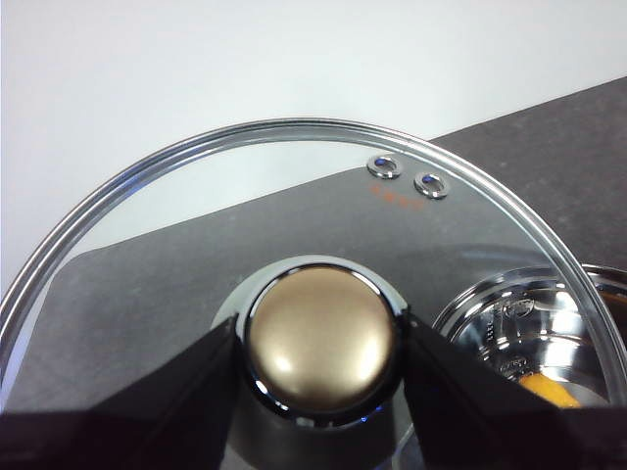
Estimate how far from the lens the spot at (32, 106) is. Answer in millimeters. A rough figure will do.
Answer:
678 mm
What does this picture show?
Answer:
It shows a close-up of a clear lid with a gold-coloured knob, held by dark gripper jaws above a dark grey surface.
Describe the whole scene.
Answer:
A clear, round lid with a shiny metal rim and a gold-topped knob fills much of the view, with dark gripper jaws on either side of the knob. Through the lid there is a dark grey surface with two small silver rings and faint orange markings. A shiny metal container with something orange-yellow inside is on the right, and the background at the top is plain and pale.
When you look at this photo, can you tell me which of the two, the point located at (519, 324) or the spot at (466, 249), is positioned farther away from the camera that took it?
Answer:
The spot at (466, 249)
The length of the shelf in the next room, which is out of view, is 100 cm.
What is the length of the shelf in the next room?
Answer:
The shelf in the next room is 100 cm long.
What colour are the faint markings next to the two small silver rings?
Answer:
The markings are orange.
